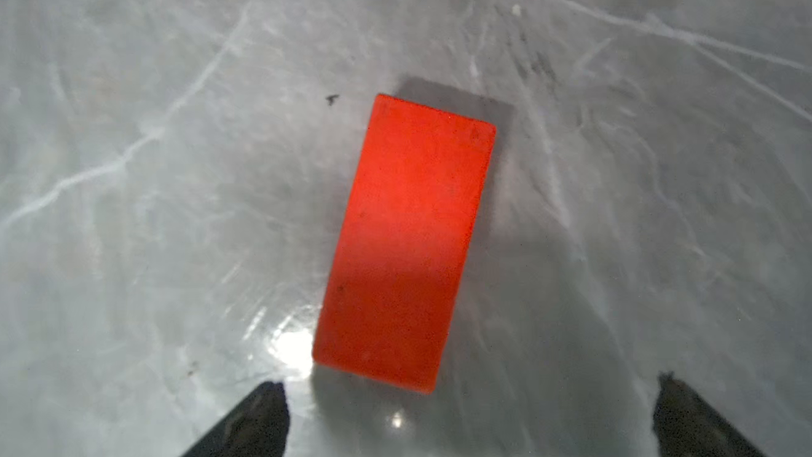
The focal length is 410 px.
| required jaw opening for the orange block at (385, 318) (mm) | 29 |
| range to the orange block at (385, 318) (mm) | 93 |
